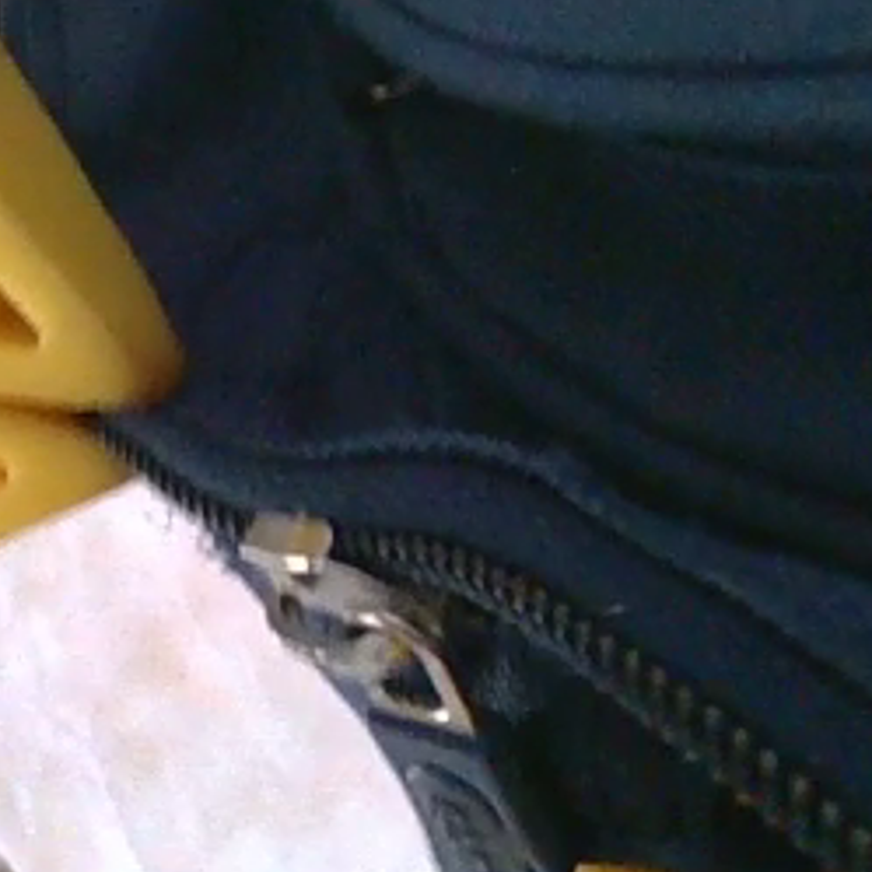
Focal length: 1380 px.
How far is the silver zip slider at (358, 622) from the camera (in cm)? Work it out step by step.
Real size ≈ 2.0 cm
Opposite edges: (245, 536), (464, 704)
Apparent size = sqrt((464 - 245)^2 + (704 - 536)^2) = 276 px
Depth = focal length * real size / apparent size = 1380 * 2.0 / 276 = 10.0 cm
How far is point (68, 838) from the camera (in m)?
0.237
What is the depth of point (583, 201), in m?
0.111
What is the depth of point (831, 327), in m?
0.097
